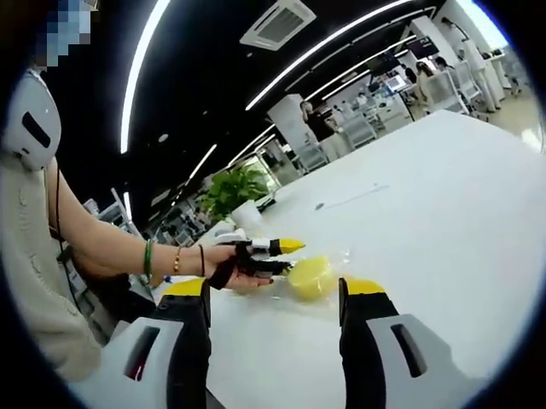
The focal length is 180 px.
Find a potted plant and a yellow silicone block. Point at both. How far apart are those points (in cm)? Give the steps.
Potted plant: at (235, 187), depth ~ 88.4 cm
Yellow silicone block: at (311, 279), depth ~ 26.8 cm
Difference across the image ~ 31.8 cm
Depth difference = 88.4 - 26.8 = 61.6 cm
Distance = sqrt(difference across the image**2 + depth difference**2) = sqrt(31.8**2 + 61.6**2) = 69.3 cm
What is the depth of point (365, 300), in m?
0.07
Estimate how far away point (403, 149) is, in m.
0.53
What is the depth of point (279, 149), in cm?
525.9
